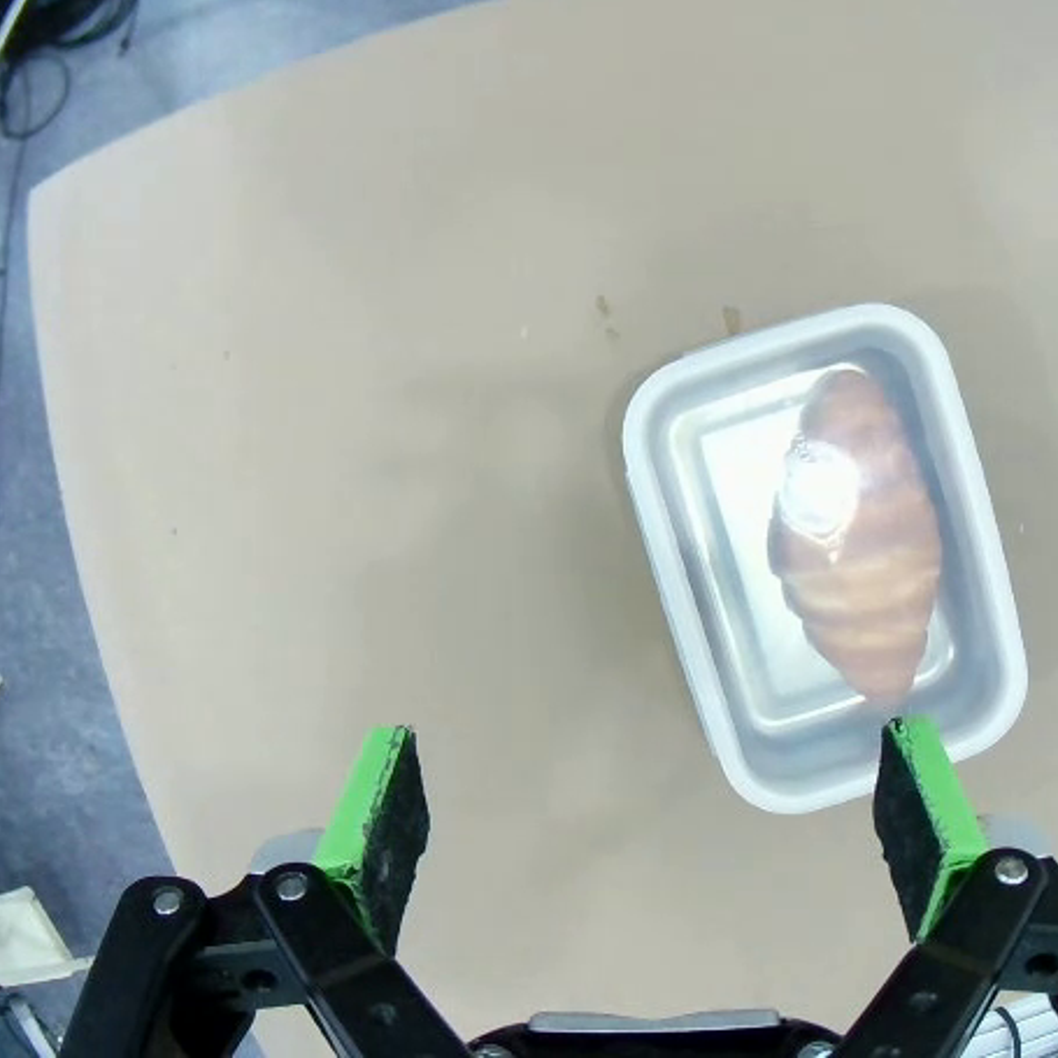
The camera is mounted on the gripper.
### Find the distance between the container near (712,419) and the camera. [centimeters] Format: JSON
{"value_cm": 36.8}

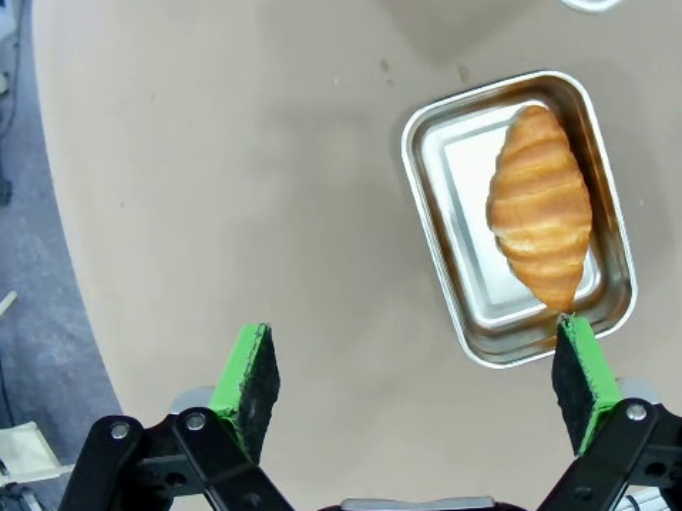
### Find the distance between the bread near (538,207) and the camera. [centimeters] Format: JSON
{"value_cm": 33.0}

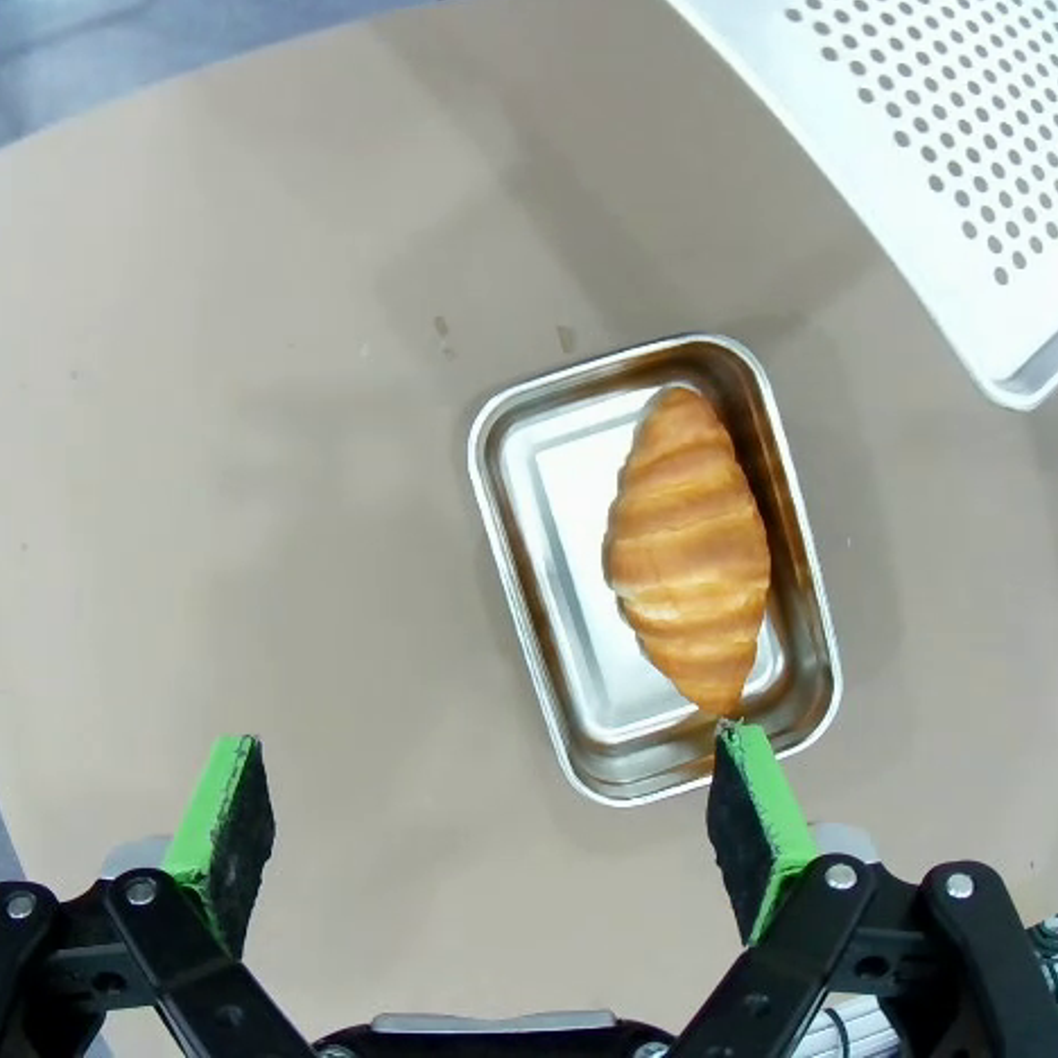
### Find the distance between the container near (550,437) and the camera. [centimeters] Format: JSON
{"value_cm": 36.8}

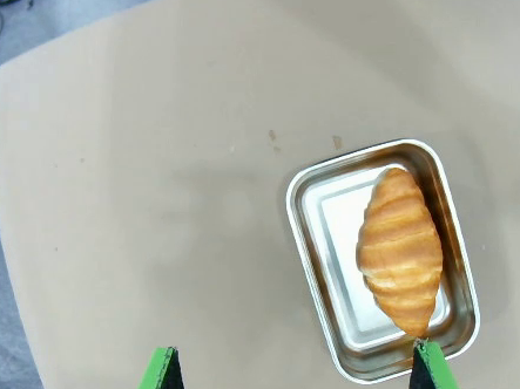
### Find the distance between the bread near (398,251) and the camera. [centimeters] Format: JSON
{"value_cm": 33.0}

